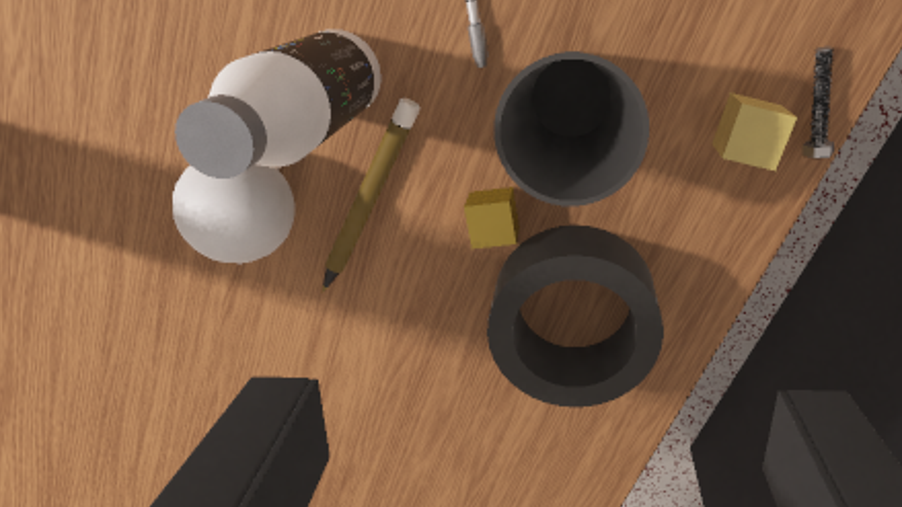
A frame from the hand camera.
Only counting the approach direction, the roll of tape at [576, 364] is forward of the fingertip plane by 29.5cm.
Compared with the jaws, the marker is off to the left.
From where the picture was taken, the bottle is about 28.1cm away.
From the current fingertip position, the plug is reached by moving 4.3cm to the left, 3.4cm up and 31.0cm forward.
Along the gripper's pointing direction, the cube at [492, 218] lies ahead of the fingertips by 29.0cm.
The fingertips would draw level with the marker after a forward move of 30.7cm.
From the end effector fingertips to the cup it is 31.4cm.
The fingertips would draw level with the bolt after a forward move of 30.3cm.
